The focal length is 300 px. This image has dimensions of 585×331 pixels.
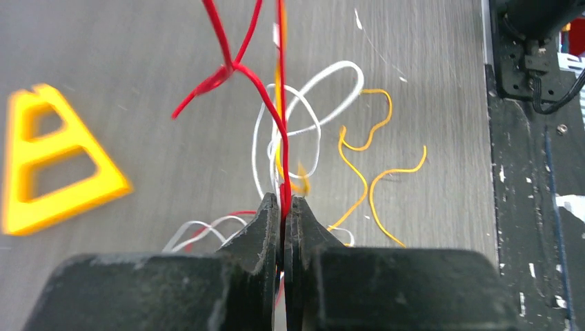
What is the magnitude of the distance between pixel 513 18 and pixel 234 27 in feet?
1.040

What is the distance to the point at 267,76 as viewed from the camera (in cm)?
31.6

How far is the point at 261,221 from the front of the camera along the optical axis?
0.107 metres

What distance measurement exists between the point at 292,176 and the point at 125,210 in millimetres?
154

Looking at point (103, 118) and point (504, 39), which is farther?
point (504, 39)

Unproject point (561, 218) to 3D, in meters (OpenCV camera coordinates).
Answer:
(0.267, 0.052, 0.292)

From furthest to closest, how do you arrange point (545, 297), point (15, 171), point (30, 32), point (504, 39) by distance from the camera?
1. point (504, 39)
2. point (30, 32)
3. point (545, 297)
4. point (15, 171)

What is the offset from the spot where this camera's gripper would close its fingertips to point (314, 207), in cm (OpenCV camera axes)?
(2.4, 2.0, 13.1)

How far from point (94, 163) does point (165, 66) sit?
0.119 metres

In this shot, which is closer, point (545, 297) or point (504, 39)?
point (545, 297)

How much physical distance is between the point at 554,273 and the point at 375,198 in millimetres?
183

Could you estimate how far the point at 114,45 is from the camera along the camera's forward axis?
0.311 meters

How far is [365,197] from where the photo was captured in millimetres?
287

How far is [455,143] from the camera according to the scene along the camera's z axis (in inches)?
12.24

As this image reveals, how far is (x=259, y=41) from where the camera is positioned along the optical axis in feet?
1.073

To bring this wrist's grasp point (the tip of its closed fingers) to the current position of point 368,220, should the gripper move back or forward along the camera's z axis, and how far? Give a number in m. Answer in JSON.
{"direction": "forward", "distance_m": 0.132}

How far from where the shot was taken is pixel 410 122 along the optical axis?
12.33 inches

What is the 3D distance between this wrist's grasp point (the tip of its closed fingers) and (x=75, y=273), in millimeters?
119

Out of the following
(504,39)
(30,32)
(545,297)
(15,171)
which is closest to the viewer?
(15,171)

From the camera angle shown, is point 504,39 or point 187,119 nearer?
point 187,119

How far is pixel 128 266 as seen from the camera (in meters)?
0.033

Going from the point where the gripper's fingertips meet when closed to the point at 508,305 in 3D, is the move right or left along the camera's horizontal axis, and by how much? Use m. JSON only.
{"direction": "right", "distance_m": 0.026}

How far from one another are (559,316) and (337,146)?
0.829 ft

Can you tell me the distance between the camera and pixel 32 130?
273mm

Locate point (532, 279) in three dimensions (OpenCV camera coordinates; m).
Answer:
(0.225, 0.106, 0.277)

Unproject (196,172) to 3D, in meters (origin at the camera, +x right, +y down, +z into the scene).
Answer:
(-0.091, 0.006, 0.281)

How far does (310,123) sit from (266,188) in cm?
8.1
